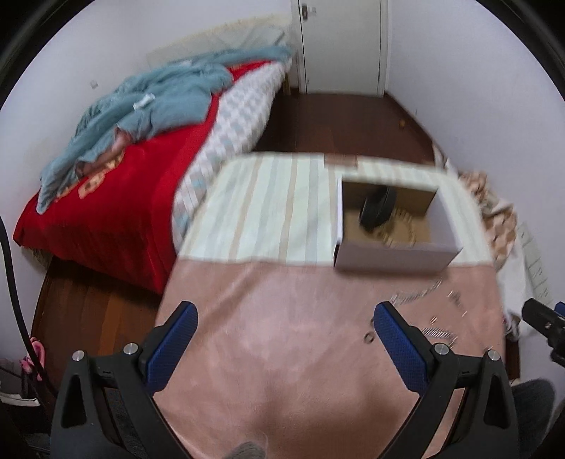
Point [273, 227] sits 14.1 in from the camera.
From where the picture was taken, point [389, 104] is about 66.9 in away.
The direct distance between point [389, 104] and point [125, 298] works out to 103.4 in.
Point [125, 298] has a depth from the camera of 31.2 in.
